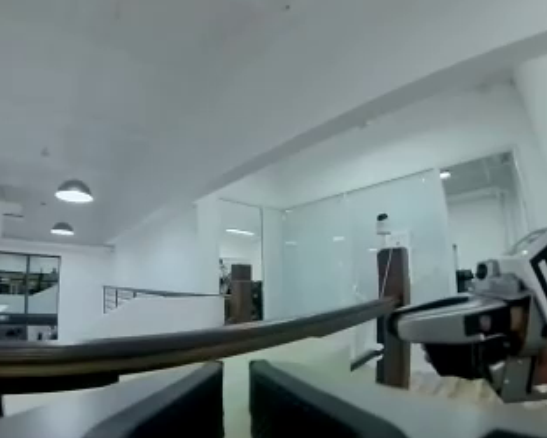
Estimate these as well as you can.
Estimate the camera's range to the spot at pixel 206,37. 2.514 m
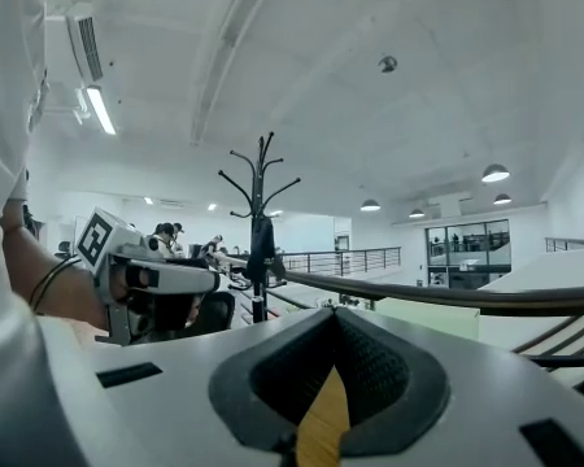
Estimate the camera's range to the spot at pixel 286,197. 5.360 m
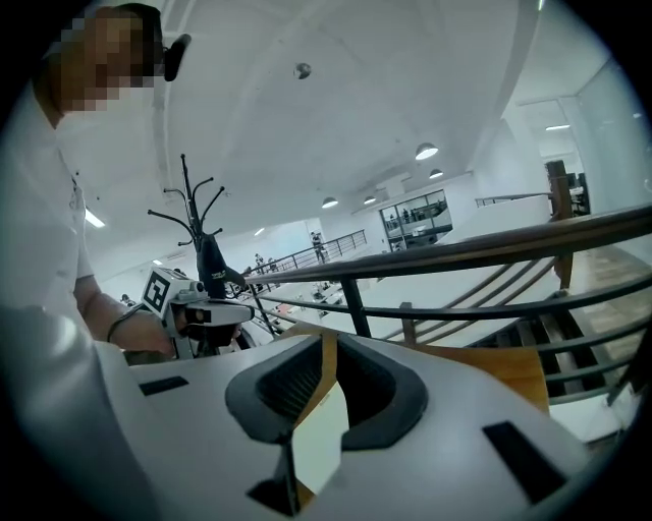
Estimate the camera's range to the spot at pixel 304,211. 5.564 m
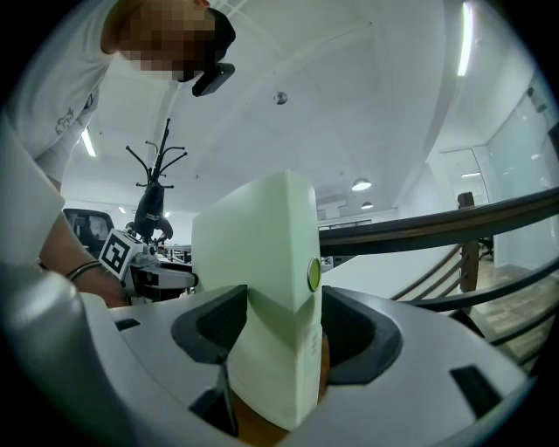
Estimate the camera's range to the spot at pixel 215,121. 2.317 m
